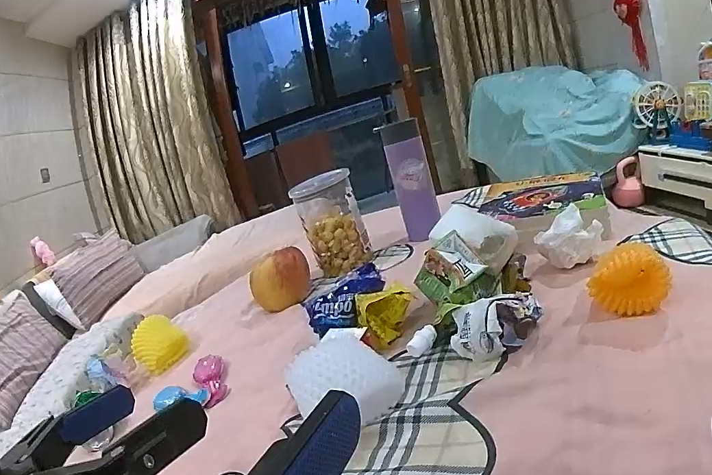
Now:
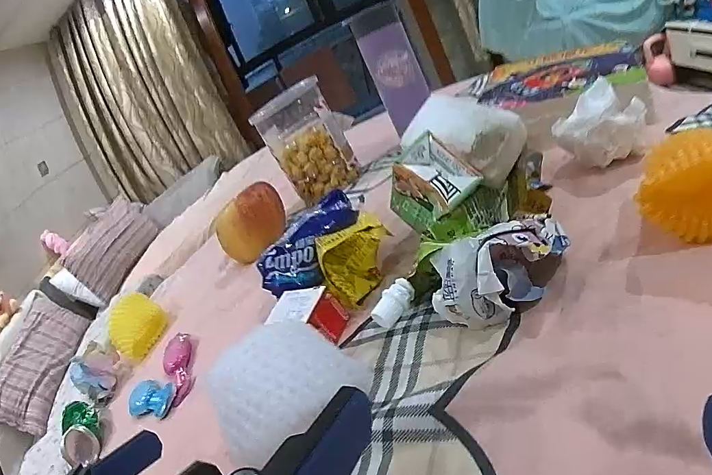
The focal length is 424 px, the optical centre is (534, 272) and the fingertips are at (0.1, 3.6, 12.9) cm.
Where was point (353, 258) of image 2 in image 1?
[387, 313]
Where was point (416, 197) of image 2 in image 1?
[439, 275]
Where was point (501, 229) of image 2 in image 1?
[502, 296]
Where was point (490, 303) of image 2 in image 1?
[491, 341]
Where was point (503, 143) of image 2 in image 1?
[502, 245]
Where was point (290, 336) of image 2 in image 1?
[354, 347]
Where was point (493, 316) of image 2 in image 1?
[492, 351]
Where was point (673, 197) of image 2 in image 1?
[611, 286]
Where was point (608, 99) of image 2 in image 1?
[575, 220]
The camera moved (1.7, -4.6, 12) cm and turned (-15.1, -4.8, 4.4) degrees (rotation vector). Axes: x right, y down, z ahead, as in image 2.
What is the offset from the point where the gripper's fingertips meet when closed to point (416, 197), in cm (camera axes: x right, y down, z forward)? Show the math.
In image 1: (439, 275)
Lens distortion: small
Without the rotation = (439, 275) rotated by (15.1, 4.8, -4.4) degrees = (470, 168)
Parallax in x = 470 − 416 = 54 px
Pixels from centre = 470 − 534 = -64 px
Depth = (focal length × move right − pixels from centre × move ahead) ÷ parallax = (424 × 1.7 − (-64) × 12) ÷ 54 = (720.8 − (-768)) ÷ 54 = 1488.8 ÷ 54 = 27.6 cm
Right of the camera ≈ -8.0 cm
Down from the camera ≈ -5.0 cm
From the fingertips = (right, down, depth) − fingertips = (-8.0, -5.0, 27.6) − (0.1, 3.6, 12.9) = (-8.1, -8.6, 14.7) cm
If I closed now, would that point be between the fingertips? no
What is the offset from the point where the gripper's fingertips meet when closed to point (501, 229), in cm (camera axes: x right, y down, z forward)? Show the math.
In image 1: (502, 296)
Lens distortion: small
Without the rotation = (502, 296) rotated by (15.1, 4.8, -4.4) degrees = (535, 184)
Parallax in y = 184 − 229 = -45 px
Pixels from centre = 184 − 272 = -88 px
Depth = (focal length × move down − pixels from centre × move ahead) ÷ parallax = (424 × (-4.6) − (-88) × 12) ÷ (-45) = (-1950.4 − (-1056)) ÷ (-45) = -894.4 ÷ (-45) = 19.9 cm
Right of the camera = (x − centre x) × depth ÷ focal length = (501 − 534) × 19.9 ÷ 424 = -1.5 cm
Down from the camera = (y − centre y) × depth ÷ focal length = (229 − 272) × 19.9 ÷ 424 = -2.0 cm
From the fingertips = (right, down, depth) − fingertips = (-1.5, -2.0, 19.9) − (0.1, 3.6, 12.9) = (-1.6, -5.6, 7.0) cm
If I closed now, would that point be between the fingertips? no
